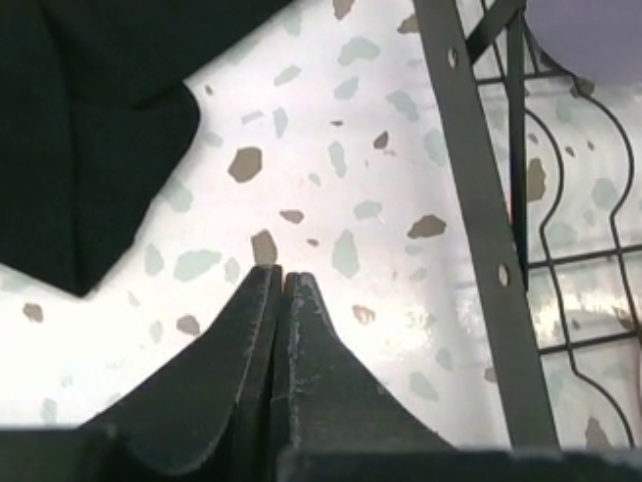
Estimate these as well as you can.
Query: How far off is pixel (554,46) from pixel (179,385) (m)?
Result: 0.311m
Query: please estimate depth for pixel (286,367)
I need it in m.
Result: 0.098m
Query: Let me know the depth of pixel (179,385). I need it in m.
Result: 0.091m
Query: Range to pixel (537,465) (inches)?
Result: 1.3in
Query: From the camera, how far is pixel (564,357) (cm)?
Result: 36.1cm
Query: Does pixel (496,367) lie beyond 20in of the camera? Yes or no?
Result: No
